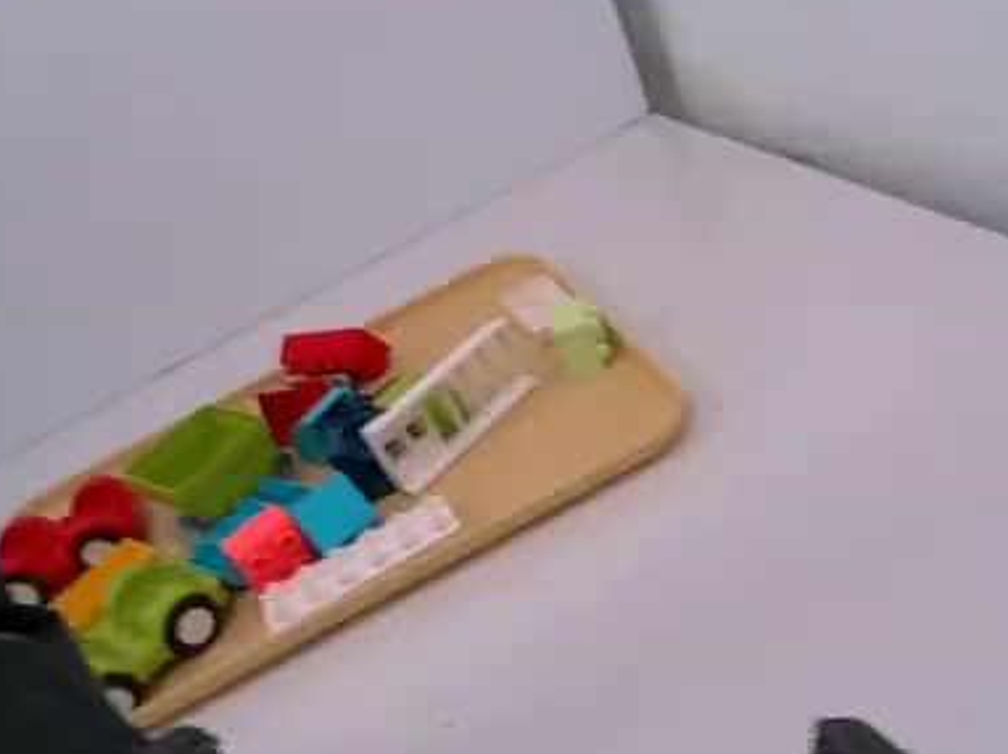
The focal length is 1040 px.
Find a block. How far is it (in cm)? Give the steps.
Location: (333, 515)
Opposite edges: (307, 533), (360, 493)
Size in pixels = √((360 - 307)² + (533 - 493)²) = 66 px
Actual size ≈ 3.0 cm
Depth = focal length · actual size / size in pixels = 1040 · 3.0 / 66 = 47.3 cm
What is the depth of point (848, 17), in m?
0.591
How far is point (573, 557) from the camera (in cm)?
44.0
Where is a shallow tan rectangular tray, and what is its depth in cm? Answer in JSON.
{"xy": [573, 436], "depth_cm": 50.6}
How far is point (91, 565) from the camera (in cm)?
56.7
